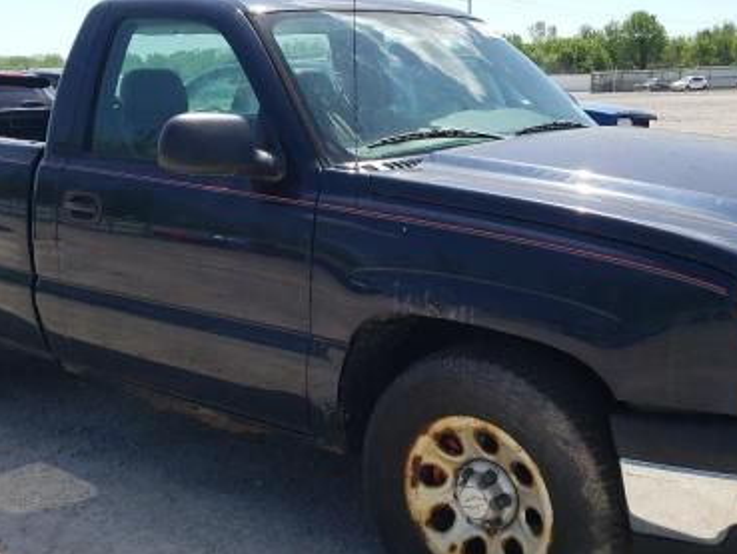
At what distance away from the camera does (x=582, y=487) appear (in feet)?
8.95

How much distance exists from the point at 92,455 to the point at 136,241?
1269 millimetres

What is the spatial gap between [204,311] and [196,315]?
49 millimetres

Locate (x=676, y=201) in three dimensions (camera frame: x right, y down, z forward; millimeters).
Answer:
(837, -206, 2837)

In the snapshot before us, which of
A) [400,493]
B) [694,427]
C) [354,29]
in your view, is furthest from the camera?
[354,29]

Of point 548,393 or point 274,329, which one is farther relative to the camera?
point 274,329

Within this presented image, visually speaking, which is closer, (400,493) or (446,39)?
(400,493)

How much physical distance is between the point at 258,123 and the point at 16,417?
96.6 inches

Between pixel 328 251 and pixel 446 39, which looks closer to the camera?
pixel 328 251

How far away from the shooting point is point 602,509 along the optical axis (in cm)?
274

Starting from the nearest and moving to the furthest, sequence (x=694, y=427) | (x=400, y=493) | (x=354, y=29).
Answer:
1. (x=694, y=427)
2. (x=400, y=493)
3. (x=354, y=29)

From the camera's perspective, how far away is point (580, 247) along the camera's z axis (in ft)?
8.81

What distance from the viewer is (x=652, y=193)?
290cm

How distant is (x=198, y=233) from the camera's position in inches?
140

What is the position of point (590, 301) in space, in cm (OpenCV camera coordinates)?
(56, 6, 264)

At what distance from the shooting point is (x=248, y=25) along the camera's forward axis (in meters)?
3.56

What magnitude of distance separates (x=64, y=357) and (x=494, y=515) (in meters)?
2.12

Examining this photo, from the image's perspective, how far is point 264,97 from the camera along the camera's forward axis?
3.43m

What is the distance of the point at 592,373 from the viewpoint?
282 centimetres

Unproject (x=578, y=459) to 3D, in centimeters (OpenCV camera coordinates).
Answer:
(55, 48, 273)

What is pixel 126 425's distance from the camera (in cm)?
492

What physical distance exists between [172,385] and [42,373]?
222cm

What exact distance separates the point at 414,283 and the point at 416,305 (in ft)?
0.21
